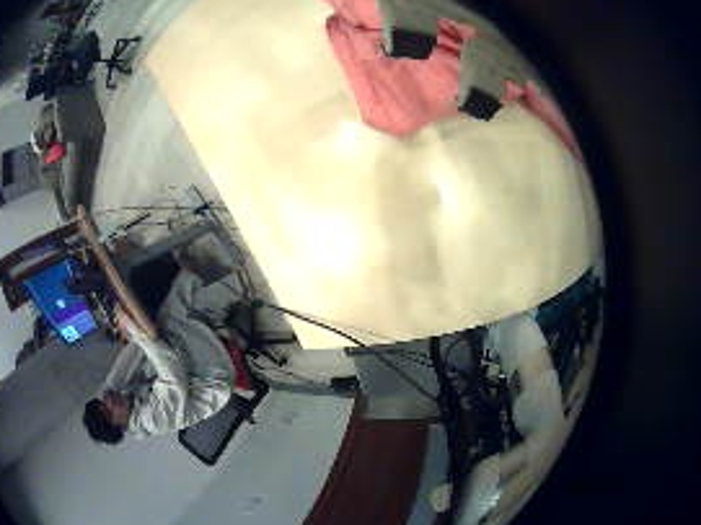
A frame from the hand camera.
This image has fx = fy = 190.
Let me know how far beyond pixel (153,182) pixel (262,409) sits along the viewing direction. Reply in plain English.

Pixel (262,409) is more remote from the camera than pixel (153,182) by 40.8 cm.

Is it the case that pixel (153,146) is closer to the camera than pixel (97,203)? Return a boolean.

true

Depth of pixel (316,448) from the viewer? Reply in plain English.

Seen from the camera, pixel (316,448) lies at a depth of 105.9 cm.

So how far is pixel (148,422) from pixel (153,146)? Reply in plain English.

A string stretched from pixel (148,422) to pixel (153,146) would measure 196.9 cm.

What is the depth value of pixel (122,399)? Reply in plain English.

In camera coordinates, pixel (122,399) has a depth of 28.9 cm.

What is the distance between the camera and pixel (148,422)? Reply in plain English.

From where the picture was taken, pixel (148,422) is about 32.0 cm away.

Estimate the real-world distance between pixel (153,182) and pixel (262,409). Reply in plain English.

The direct distance between pixel (153,182) and pixel (262,409) works out to 241.1 cm.

